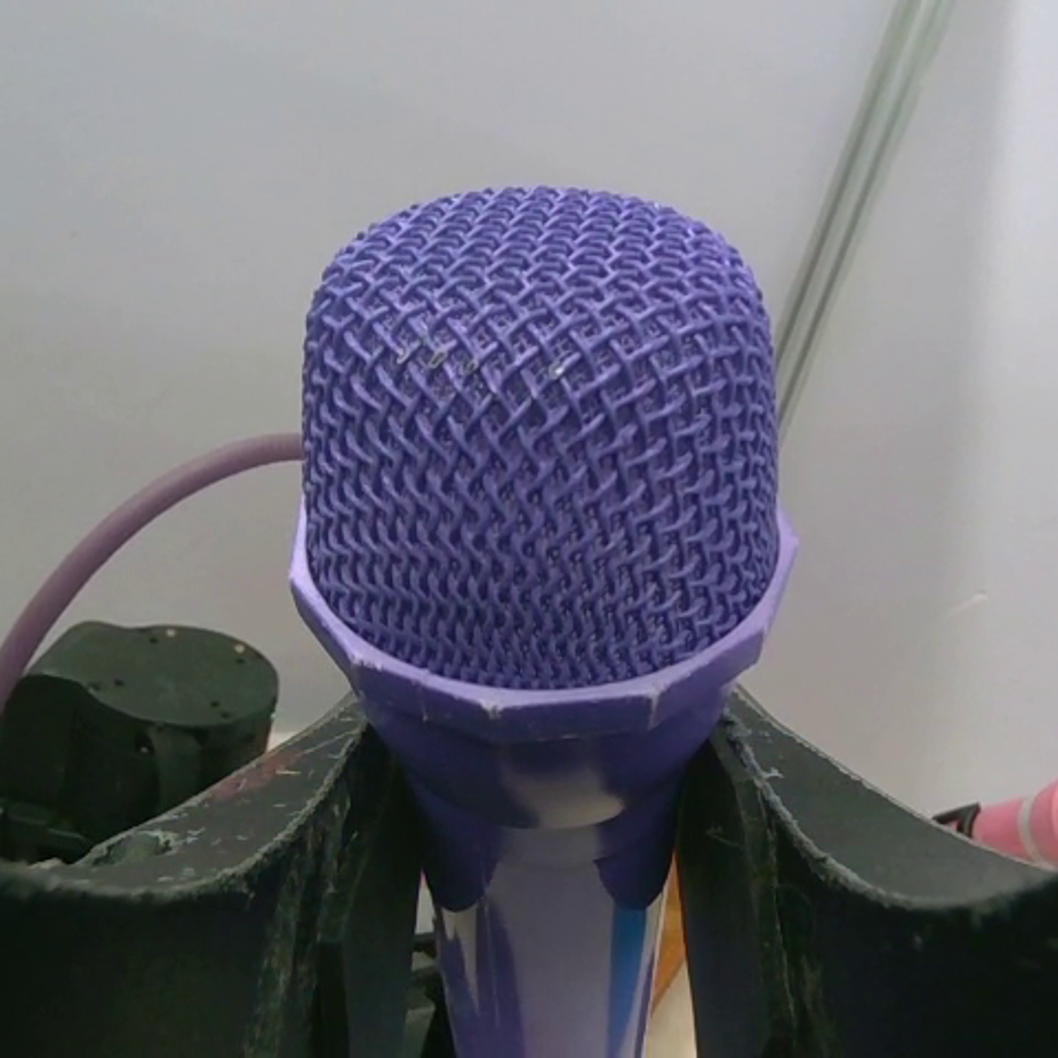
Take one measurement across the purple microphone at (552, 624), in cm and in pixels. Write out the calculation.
Real size ≈ 4.2 cm
Edges: (300, 609), (762, 637)
Size in the image = √((762 − 300)² + (637 − 609)²) = 463 px
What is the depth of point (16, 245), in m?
0.551
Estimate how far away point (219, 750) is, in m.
0.271
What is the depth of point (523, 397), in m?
0.075
